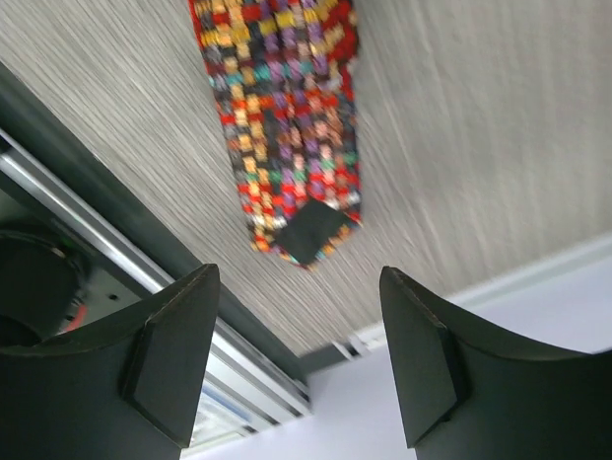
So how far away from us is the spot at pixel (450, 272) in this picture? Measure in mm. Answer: 312 millimetres
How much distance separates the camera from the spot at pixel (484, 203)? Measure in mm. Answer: 269 millimetres
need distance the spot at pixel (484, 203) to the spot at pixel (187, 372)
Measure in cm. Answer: 23.3 centimetres
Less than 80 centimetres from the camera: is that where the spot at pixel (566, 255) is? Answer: yes
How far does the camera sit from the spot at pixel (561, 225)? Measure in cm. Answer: 29.3 centimetres
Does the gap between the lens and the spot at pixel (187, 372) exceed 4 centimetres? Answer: yes
